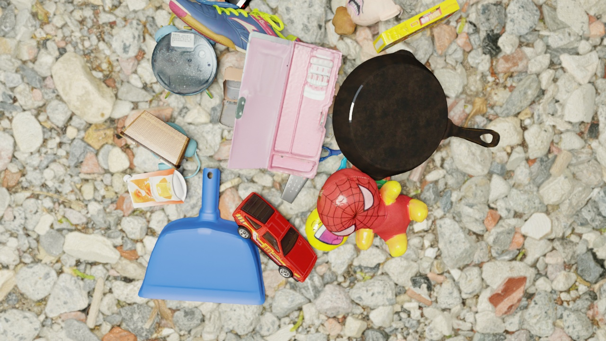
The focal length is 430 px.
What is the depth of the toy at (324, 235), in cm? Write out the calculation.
Edge pixels: (308, 215), (342, 244)
Physical size ≈ 8.8 cm
Apparent size = √((342 - 308)² + (244 - 215)²) = 45 px
Depth = focal length · physical size / apparent size = 430 · 8.8 / 45 = 84.1 cm
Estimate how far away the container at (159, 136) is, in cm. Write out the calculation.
Edge pixels: (127, 125), (182, 161)
Physical size ≈ 11.7 cm
Apparent size = √((182 - 127)² + (161 - 125)²) = 66 px
Depth = focal length · physical size / apparent size = 430 · 11.7 / 66 = 76.2 cm
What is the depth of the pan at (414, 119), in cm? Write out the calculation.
Edge pixels: (360, 170), (495, 131)
Physical size ≈ 26.4 cm
Apparent size = √((495 - 360)² + (170 - 131)²) = 141 px
Depth = focal length · physical size / apparent size = 430 · 26.4 / 141 = 80.5 cm
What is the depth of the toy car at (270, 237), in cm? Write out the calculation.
Edge pixels: (239, 204), (310, 272)
Physical size ≈ 18.7 cm
Apparent size = √((310 - 239)² + (272 - 204)²) = 98 px
Depth = focal length · physical size / apparent size = 430 · 18.7 / 98 = 82.1 cm
